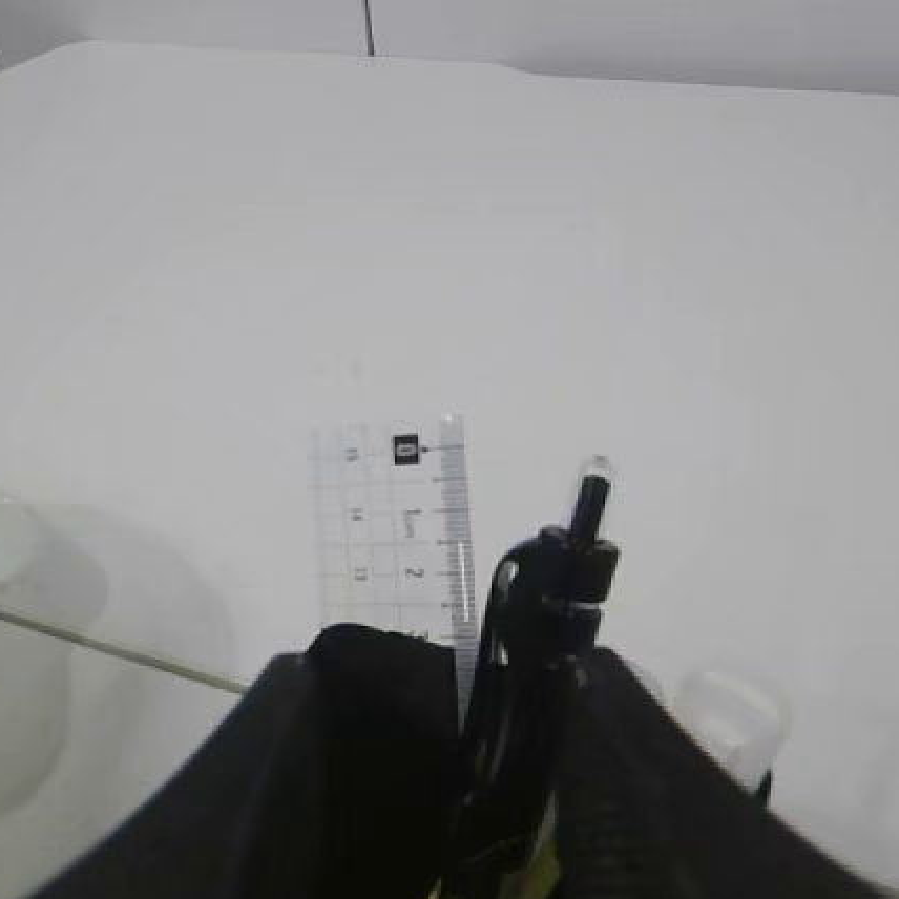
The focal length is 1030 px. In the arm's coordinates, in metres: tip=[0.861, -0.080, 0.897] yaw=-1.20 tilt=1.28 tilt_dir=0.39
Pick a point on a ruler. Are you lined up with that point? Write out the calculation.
Ruler: at (421, 488)
Spot straight below the gripper: (454, 876)
Offset right in the picture ≈ -0.001 m
Offset up in the picture ≈ 0.047 m
Picture right, in the arm's axes = (cos(yaw), sin(yaw)) = (cos(-1.20), sin(-1.20)) = (0.362, -0.932)
Picture up, in the arm's axes = (-sin(yaw), cos(yaw)) = (0.932, 0.362)
Move = offset right × picture right + offset up × picture up = -0.001 × (0.362, -0.932) + 0.047 × (0.932, 0.362) = (0.043, 0.018) m
Target = tip + move = (0.861, -0.080) + (0.043, 0.018) = (0.904, -0.062) m
Distance to move = √(0.043² + 0.018²) = 0.047 m
Lined up (within 0.02 m)? 0.047 ≥ 0.02, so no
